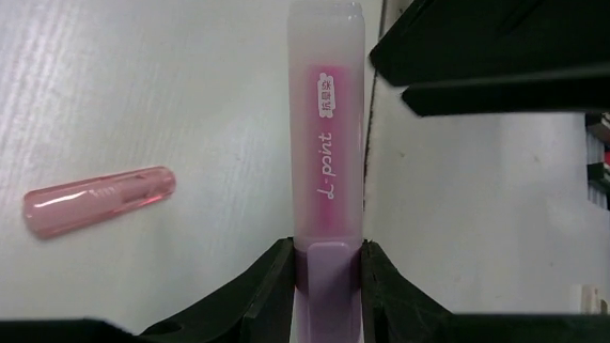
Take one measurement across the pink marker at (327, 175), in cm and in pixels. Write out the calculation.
Real size: about 2.3 cm
Edge pixels: (292, 177), (362, 175)
Size in the image = sqrt((362 - 292)^2 + (177 - 175)^2) = 70 px
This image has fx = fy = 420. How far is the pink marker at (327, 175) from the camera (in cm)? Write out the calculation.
Distance = focal length * real size / size in the image = 420 * 2.3 / 70 = 13.8 cm
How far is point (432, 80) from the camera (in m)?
0.12
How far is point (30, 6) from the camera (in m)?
0.25
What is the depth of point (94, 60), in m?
0.27
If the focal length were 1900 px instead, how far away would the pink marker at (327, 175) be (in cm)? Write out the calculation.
Distance = focal length * real size / size in the image = 1900 * 2.3 / 70 = 62.4 cm
